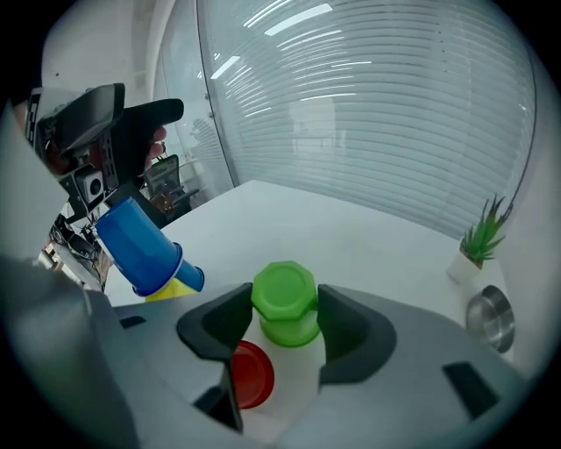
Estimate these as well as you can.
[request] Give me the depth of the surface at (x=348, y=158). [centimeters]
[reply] About 29.7 cm
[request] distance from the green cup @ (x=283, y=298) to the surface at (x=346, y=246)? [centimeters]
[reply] About 15.3 cm
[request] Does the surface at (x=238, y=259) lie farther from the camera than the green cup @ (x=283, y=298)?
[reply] Yes
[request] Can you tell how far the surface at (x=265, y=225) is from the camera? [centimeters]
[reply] About 26.4 cm
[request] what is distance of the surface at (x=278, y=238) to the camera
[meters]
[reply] About 0.232 m
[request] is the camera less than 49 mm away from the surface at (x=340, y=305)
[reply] No
